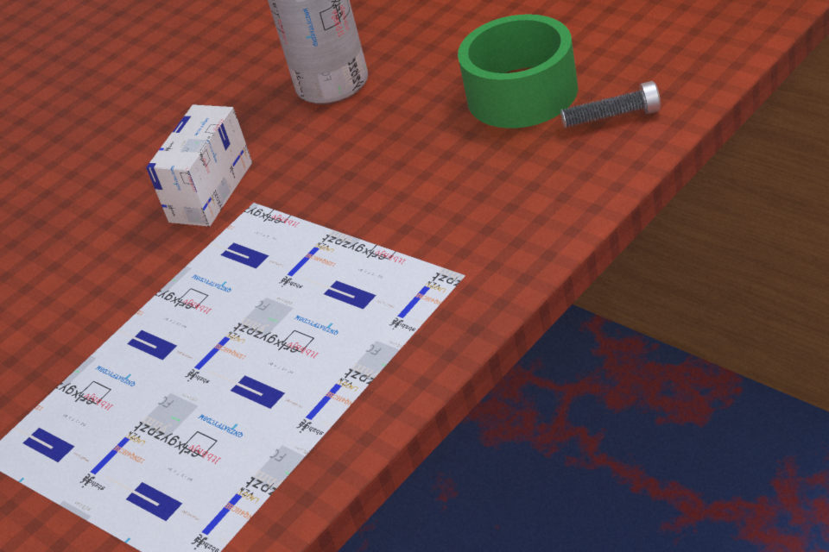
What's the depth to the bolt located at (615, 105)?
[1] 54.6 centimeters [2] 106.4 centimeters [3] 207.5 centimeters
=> 2
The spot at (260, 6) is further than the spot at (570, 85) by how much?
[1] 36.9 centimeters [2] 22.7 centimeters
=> 2
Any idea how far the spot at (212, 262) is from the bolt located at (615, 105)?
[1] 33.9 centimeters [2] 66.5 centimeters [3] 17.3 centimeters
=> 1
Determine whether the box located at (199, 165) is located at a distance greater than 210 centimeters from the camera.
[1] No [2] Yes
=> 1
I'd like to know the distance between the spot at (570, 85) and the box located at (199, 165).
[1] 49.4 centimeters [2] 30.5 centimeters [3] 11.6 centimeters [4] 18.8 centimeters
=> 2
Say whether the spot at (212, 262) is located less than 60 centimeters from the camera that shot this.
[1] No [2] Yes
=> 1
